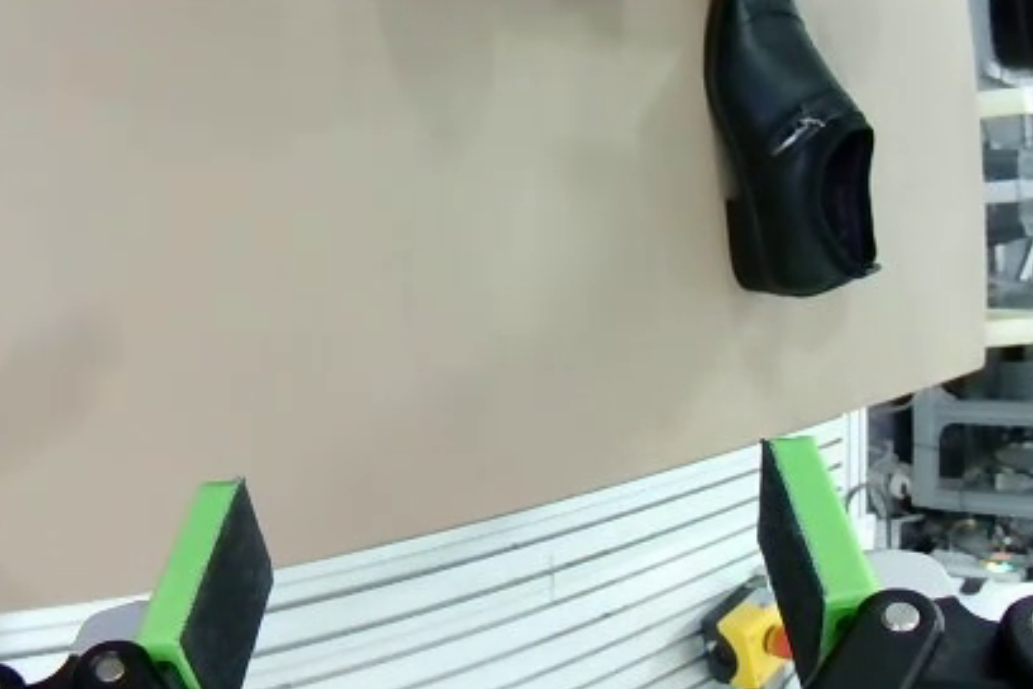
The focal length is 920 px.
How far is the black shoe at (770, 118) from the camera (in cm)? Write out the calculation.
Actual size ~ 10.2 cm
Edge pixels: (717, 126), (855, 106)
Size in the image = sqrt((855 - 717)**2 + (126 - 106)**2) = 139 px
Distance from the camera = focal length * actual size / size in the image = 920 * 10.2 / 139 = 67.5 cm
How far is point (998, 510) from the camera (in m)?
2.456
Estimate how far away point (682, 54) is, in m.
0.643
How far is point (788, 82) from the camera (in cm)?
63.1
